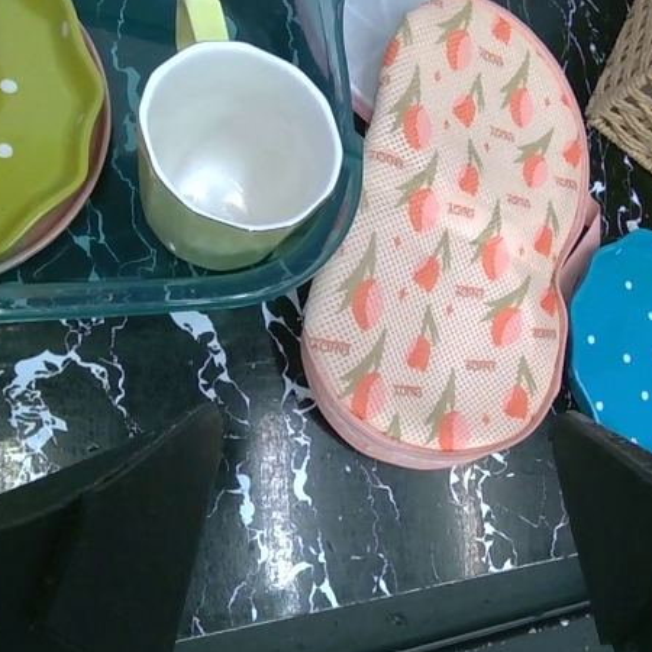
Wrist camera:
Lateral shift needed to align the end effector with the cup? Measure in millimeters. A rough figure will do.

left 86

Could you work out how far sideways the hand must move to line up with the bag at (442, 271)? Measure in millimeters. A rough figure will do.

right 29

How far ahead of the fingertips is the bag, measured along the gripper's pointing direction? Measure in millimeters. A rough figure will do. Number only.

182

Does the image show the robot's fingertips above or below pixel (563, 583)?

above

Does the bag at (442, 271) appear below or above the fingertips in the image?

above

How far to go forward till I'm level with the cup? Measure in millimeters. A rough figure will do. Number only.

197

